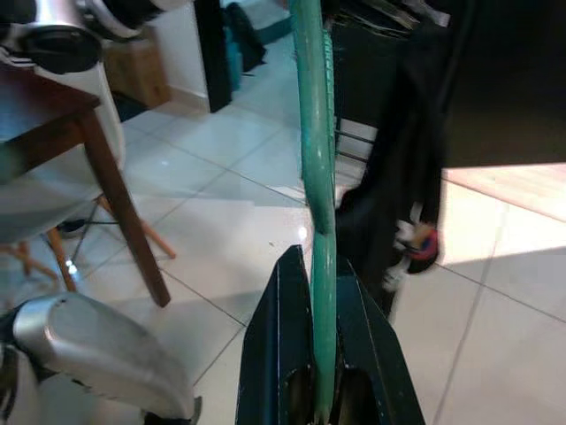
Going by depth from the camera, is the teal bar @ x=309, y=133 the nearer one relative to the spot at pixel x=3, y=404? Reply YES or NO. Answer: YES.
What is the Euclidean distance between the teal bar @ x=309, y=133 and the spot at pixel x=155, y=280? Measure in mm. Answer: 1047 mm.
How far back from the lens is the spot at pixel x=80, y=297? Measure in mm. Answer: 424 mm.
The spot at pixel x=155, y=280: more than 2000 mm from the lens or not? Reply YES or NO. Answer: NO.
How far into the scene is the spot at pixel x=70, y=187, counting from the camera? Measure in mm. Answer: 837 mm.
What depth does the camera see the spot at pixel x=75, y=126 at? Measure in mm. Answer: 697 mm.
How far does the camera sit from the spot at pixel x=60, y=297? Measure in mm. Answer: 401 mm.
In this picture, how far from the camera is the spot at pixel x=331, y=300? Measure in mm. Answer: 68 mm.
